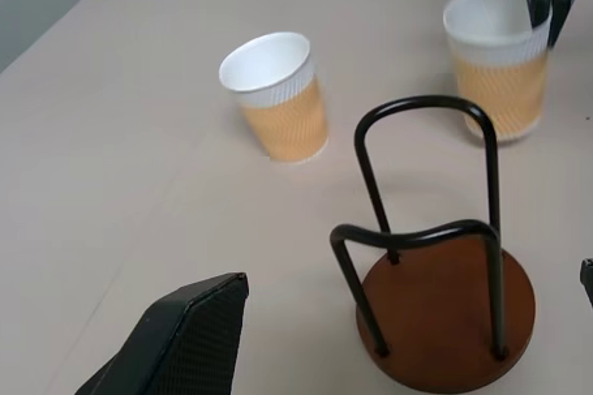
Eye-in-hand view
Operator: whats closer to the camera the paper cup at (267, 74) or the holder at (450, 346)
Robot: the holder
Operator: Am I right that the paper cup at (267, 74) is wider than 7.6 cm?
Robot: no
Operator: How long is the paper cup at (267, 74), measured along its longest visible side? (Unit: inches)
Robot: about 3.7 in
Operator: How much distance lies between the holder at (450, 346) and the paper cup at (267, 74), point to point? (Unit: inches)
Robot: about 9.5 in
